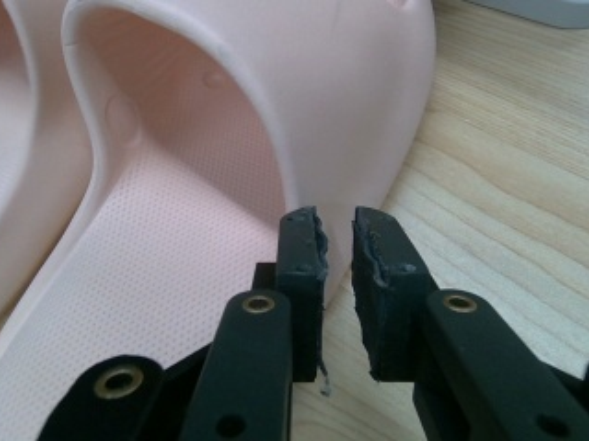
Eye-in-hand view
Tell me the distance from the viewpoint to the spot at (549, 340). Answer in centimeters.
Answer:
About 12.2 centimeters
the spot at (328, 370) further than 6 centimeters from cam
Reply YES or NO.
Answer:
YES
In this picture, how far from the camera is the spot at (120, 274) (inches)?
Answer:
About 6.1 inches
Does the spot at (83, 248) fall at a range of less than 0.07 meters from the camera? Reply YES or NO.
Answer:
NO
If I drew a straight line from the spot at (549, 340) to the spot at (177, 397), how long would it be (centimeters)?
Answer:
About 11.5 centimeters
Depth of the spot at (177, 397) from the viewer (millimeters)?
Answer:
About 62 millimeters
